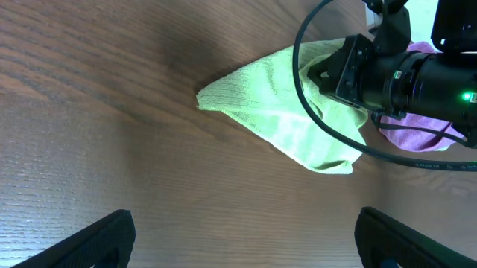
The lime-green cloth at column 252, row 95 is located 8.9 in from the end effector's fingertips.
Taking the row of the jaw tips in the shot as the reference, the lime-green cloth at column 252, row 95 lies above it.
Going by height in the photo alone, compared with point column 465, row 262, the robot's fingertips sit higher.
